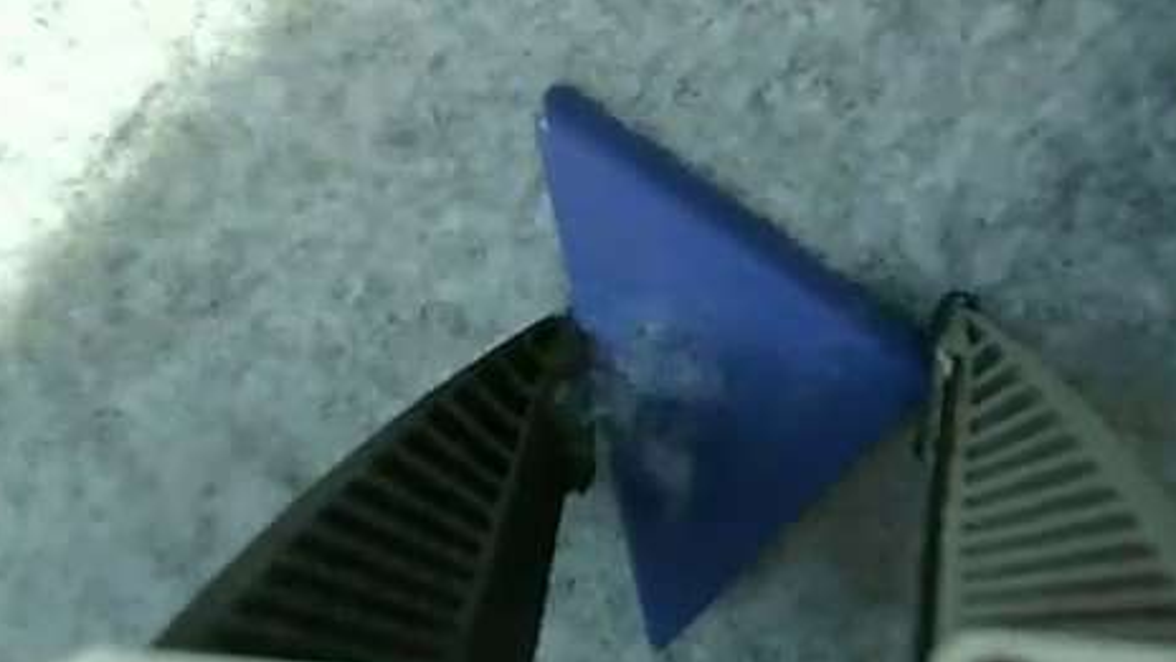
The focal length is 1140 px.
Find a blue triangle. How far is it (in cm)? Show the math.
Pixel: (715, 374)
Opposite edges: (591, 370), (886, 300)
Span in the image = √((886 − 591)² + (370 − 300)²) = 303 px
Real span ≈ 3.1 cm
Distance = focal length × real span / span in the image = 1140 × 3.1 / 303 = 11.7 cm
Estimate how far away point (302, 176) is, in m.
0.113
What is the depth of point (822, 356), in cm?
11.4
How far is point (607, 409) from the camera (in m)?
0.119
